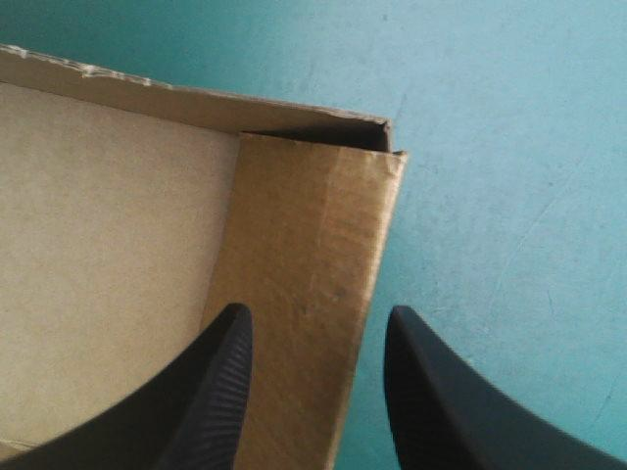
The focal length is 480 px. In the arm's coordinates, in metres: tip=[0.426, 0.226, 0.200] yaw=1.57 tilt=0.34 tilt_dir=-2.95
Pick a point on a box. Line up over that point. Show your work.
Box: at (162, 203)
Spot straight below the gripper: (329, 271)
Gap right in the picture ~ -0.082 m
Gap up in the picture ~ 0.031 m
Picture right, in the arm's axes = (cos(yaw), sin(yaw)) = (cos(1.57), sin(1.57)) = (0.001, 1.000)
Picture up, in the arm's axes = (-sin(yaw), cos(yaw)) = (-1.000, 0.001)
Move = gap right * picture right + gap up * picture up = -0.082 * (0.001, 1.000) + 0.031 * (-1.000, 0.001) = (-0.031, -0.082) m
New position = tip + move = (0.426, 0.226) + (-0.031, -0.082) = (0.395, 0.144) m
Distance to move = sqrt((-0.031)**2 + (-0.082)**2) = 0.088 m
Lined up to begin with (within 0.02 m)? 0.088 >= 0.02, so no
